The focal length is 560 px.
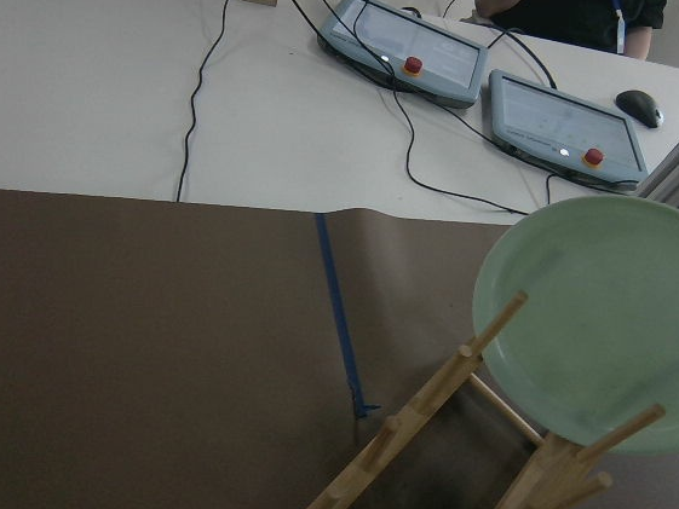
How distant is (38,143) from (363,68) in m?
0.530

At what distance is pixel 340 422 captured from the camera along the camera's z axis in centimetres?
45.5

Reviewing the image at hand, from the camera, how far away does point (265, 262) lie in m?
0.535

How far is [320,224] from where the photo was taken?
0.586 meters

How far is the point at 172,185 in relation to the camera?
69.6cm

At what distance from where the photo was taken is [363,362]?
496 mm

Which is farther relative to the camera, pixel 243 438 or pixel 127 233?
pixel 127 233

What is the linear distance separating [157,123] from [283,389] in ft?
1.491

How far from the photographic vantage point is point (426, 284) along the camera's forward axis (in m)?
0.574

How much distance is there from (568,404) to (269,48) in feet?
2.449

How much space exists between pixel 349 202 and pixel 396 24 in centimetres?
47.1

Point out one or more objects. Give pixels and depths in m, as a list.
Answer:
- plate (615,320): 0.417 m

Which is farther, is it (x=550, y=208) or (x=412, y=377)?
(x=412, y=377)

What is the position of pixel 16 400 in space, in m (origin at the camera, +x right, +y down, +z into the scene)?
(-0.229, 0.104, 0.402)

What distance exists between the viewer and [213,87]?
2.743 ft

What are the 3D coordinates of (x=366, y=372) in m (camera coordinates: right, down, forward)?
(0.023, 0.104, 0.490)

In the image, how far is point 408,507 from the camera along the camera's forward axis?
1.396 feet

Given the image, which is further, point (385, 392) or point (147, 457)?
point (385, 392)
